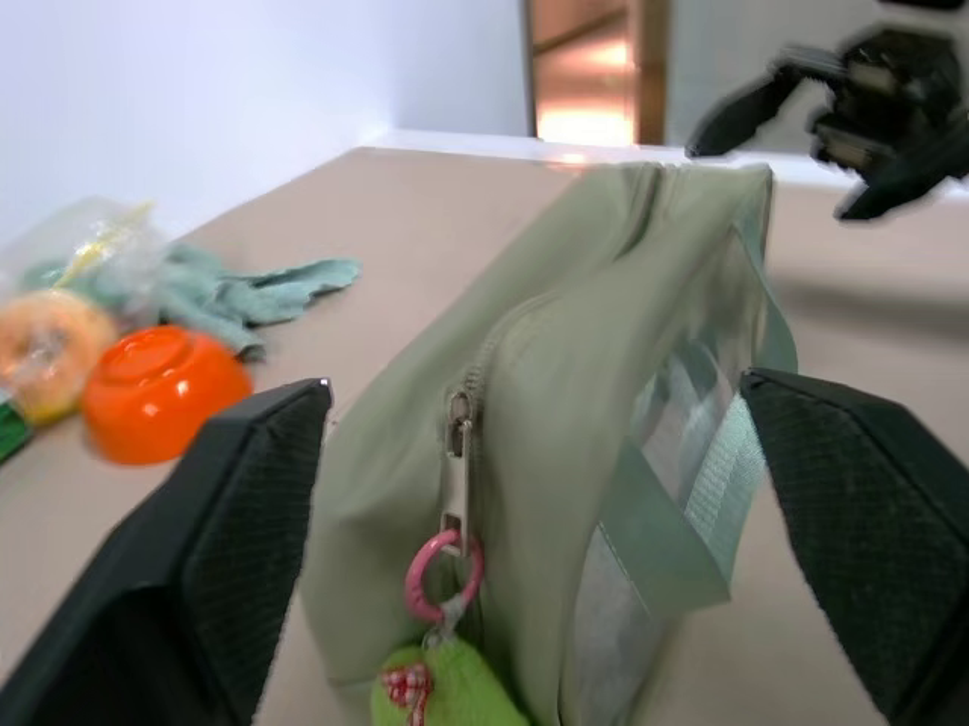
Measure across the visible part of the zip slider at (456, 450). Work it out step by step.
Physical size: about 3.8 cm
Opposite edges: (455, 555), (457, 392)
Size in the image = sqrt((457 - 455)^2 + (555 - 392)^2) = 163 px
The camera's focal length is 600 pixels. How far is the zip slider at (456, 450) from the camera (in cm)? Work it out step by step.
Depth = focal length * physical size / size in the image = 600 * 3.8 / 163 = 14.0 cm
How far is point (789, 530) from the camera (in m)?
0.090
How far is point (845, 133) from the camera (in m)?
0.292
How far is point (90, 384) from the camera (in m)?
0.361
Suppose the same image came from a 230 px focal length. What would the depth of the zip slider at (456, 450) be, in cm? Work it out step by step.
Depth = focal length * physical size / size in the image = 230 * 3.8 / 163 = 5.4 cm
